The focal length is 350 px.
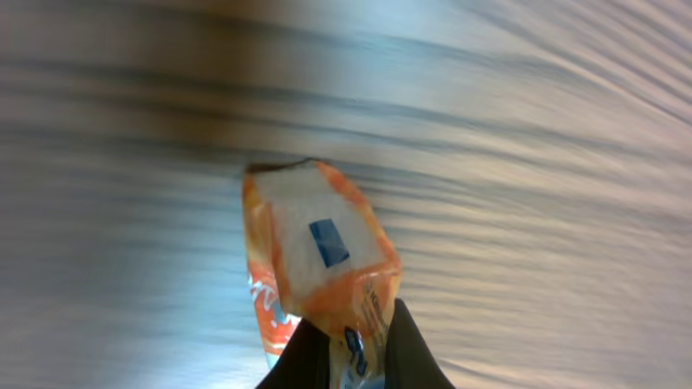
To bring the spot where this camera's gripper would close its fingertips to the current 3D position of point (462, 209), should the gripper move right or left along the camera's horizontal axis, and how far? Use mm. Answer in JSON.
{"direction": "right", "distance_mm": 40}

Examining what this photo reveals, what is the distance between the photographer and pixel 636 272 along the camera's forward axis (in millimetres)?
153

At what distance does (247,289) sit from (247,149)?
4.9cm

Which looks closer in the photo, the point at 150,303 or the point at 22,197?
the point at 22,197

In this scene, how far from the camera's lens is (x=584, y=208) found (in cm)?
13.1

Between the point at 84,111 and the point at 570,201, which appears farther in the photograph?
the point at 570,201

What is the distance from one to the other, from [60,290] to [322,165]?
88mm

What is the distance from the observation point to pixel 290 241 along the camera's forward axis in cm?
8.5

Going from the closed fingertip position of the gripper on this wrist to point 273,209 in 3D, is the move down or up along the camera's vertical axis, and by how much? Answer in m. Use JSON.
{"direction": "up", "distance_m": 0.030}

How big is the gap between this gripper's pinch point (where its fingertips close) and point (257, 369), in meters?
0.061

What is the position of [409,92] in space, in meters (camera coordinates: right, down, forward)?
(0.018, -0.030, 0.100)

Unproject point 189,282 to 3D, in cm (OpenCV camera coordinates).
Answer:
(-5.1, 2.8, 11.3)

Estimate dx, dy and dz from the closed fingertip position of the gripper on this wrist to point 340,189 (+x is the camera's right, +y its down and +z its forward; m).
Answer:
(-0.001, -0.035, 0.005)

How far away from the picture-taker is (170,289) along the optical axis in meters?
0.113

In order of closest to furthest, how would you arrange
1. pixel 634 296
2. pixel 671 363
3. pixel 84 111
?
pixel 84 111, pixel 634 296, pixel 671 363

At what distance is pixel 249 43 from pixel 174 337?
3.94 inches

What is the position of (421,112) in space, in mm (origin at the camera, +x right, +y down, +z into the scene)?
(22, -24, 104)

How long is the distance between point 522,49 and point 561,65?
0.015 metres

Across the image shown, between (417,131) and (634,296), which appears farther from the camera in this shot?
(634,296)

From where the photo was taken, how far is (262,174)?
0.102m

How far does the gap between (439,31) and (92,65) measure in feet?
0.288

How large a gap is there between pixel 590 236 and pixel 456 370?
0.266ft

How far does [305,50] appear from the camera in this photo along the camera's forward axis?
0.091 m

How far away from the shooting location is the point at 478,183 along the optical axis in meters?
0.118

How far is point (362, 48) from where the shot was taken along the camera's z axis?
9.3 centimetres

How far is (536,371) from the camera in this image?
170 millimetres

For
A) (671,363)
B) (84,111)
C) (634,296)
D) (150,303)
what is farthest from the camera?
(671,363)
